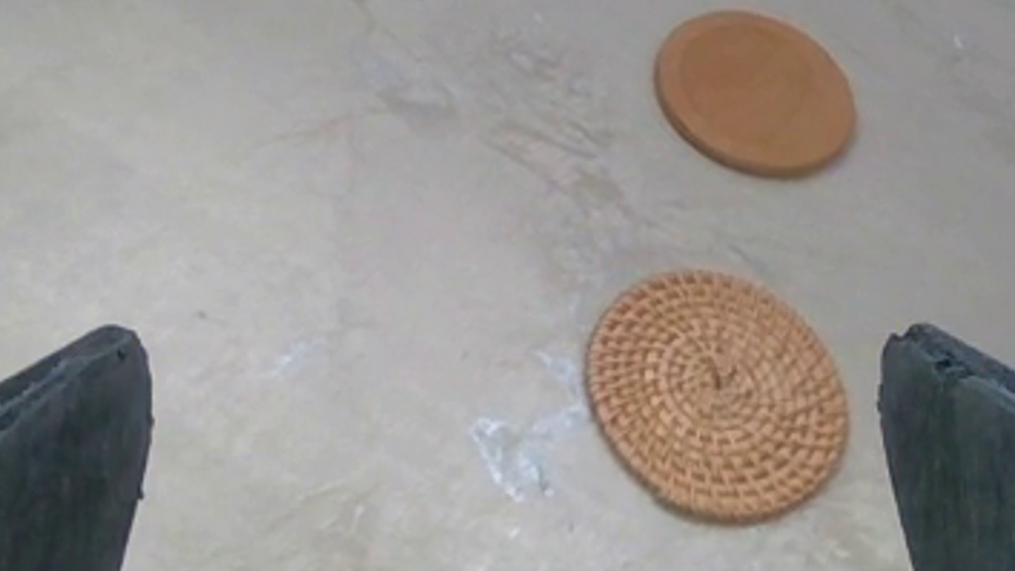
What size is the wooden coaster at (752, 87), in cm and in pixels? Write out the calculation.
Physical span ≈ 9.1 cm
Edge pixels: (662, 47), (849, 141)
Apparent span = √((849 - 662)² + (141 - 47)²) = 209 px
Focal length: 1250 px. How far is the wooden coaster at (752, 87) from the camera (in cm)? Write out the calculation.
Distance from the camera = focal length × physical span / apparent span = 1250 × 9.1 / 209 = 54.4 cm
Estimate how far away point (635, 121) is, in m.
0.529
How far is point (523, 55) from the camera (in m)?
0.538
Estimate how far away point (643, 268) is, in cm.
48.6
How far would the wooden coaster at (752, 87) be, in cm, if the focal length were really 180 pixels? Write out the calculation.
Distance from the camera = focal length × physical span / apparent span = 180 × 9.1 / 209 = 7.8 cm
